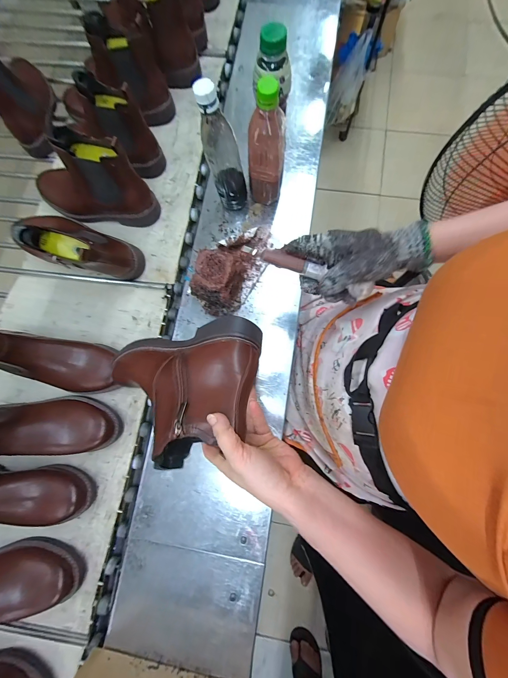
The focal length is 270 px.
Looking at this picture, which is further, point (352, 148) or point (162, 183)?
point (352, 148)

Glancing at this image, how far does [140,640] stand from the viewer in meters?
0.428

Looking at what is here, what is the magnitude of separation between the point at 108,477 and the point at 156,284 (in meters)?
0.382

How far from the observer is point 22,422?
44.2cm

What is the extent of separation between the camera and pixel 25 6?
743 millimetres

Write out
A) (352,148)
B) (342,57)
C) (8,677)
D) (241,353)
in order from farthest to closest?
(352,148) → (342,57) → (8,677) → (241,353)

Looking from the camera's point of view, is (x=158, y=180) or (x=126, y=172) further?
(x=158, y=180)

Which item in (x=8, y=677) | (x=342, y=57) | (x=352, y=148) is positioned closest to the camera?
(x=8, y=677)

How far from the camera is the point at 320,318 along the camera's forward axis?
49.1cm

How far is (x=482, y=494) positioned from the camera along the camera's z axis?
0.520ft

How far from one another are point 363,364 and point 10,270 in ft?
2.429

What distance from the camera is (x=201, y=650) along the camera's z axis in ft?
1.396

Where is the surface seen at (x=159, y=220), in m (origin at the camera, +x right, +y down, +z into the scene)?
(-0.208, -0.262, 0.596)

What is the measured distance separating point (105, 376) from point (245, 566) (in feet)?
1.326

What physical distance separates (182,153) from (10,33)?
0.618 metres

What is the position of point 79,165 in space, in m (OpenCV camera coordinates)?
(-0.305, -0.302, 0.473)

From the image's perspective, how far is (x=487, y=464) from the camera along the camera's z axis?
159mm

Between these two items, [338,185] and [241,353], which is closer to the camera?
[241,353]

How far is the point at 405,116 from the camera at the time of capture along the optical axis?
4.562ft

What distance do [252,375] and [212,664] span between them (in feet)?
1.548

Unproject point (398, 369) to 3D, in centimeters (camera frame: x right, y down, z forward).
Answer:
(11.9, 2.5, 22.3)

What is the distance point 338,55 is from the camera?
43.53 inches

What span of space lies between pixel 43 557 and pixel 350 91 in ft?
5.691
